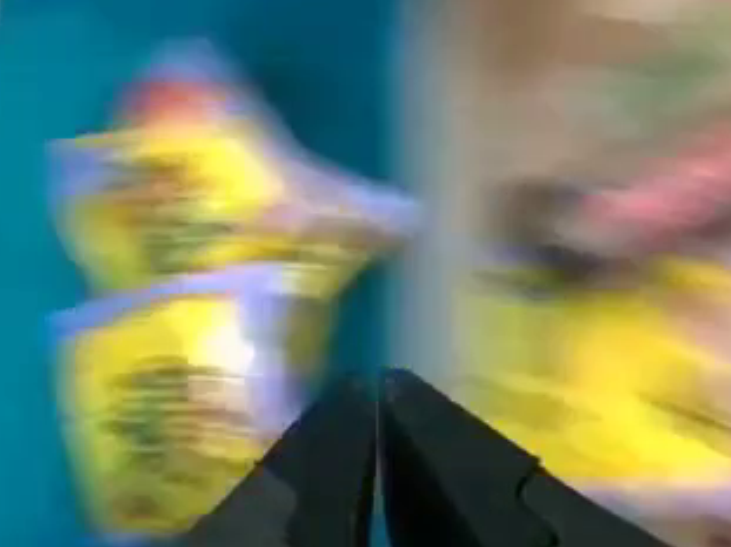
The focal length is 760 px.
I'm checking: the spot at pixel (34, 156) further than 56 centimetres from the camera?
No
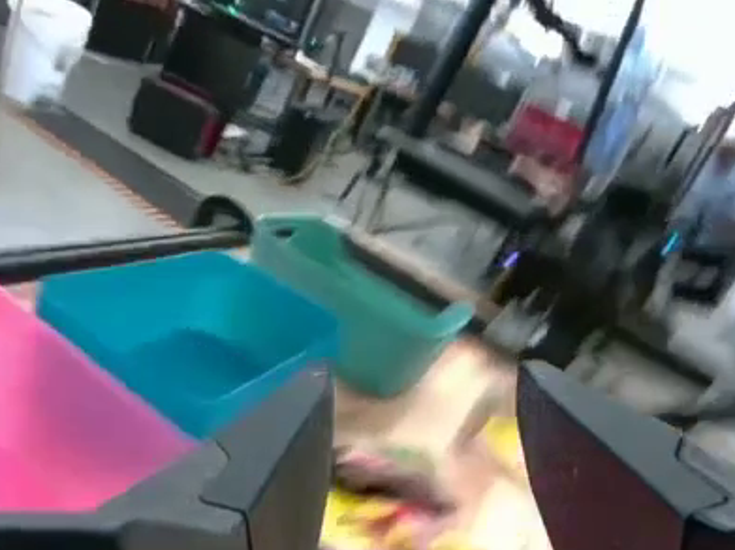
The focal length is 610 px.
I'm checking: the spot at pixel (108, 305) further than 100 centimetres from the camera?
No
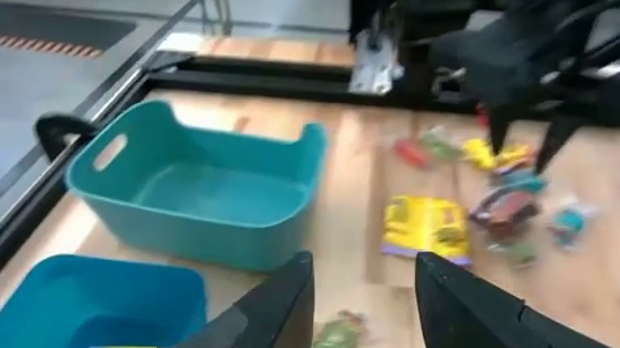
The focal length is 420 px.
I'm checking: the spot at pixel (187, 312) further than 20 centimetres from the camera?
Yes
